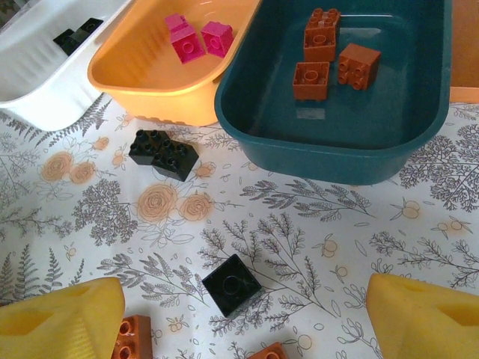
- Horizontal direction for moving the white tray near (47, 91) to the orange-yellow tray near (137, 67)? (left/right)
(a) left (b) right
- b
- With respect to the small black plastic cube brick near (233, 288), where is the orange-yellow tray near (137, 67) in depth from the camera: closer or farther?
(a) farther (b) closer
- a
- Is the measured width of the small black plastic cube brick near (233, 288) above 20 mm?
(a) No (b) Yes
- b
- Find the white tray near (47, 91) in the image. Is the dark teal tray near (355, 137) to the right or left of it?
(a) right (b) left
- a
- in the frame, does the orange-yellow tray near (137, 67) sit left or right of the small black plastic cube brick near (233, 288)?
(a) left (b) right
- a
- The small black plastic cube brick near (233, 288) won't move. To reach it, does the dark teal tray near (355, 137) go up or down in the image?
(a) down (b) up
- a
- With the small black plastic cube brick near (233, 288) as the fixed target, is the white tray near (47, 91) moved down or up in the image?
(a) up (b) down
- b
